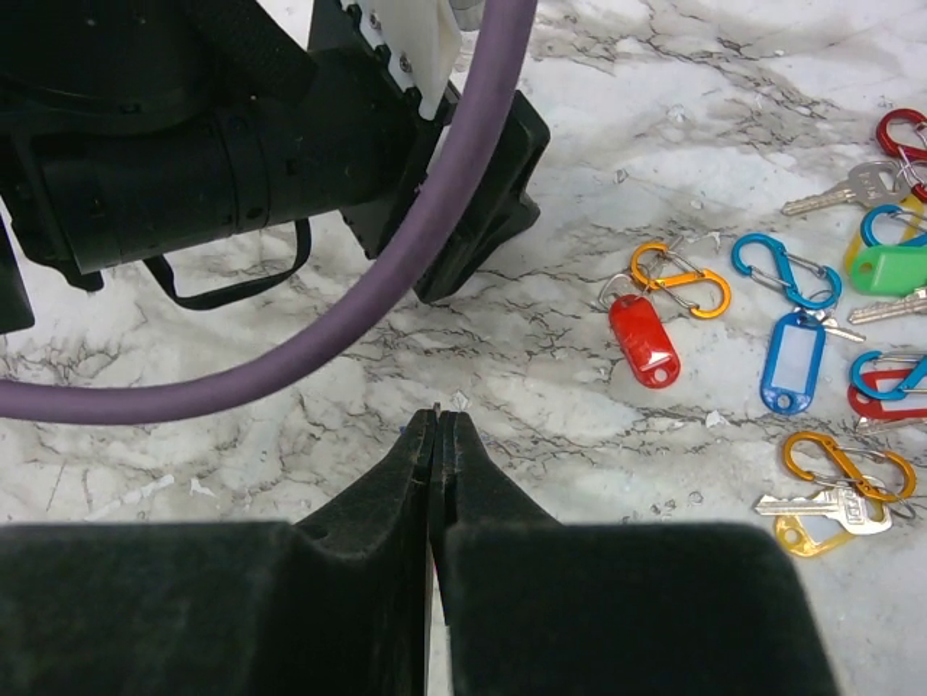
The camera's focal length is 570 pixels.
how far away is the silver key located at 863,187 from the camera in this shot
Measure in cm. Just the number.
27
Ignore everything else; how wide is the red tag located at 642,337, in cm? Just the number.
2
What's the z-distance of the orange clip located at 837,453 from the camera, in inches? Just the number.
10
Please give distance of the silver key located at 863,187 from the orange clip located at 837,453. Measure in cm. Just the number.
13
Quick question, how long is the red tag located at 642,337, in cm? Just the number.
5
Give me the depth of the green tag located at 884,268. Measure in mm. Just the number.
254
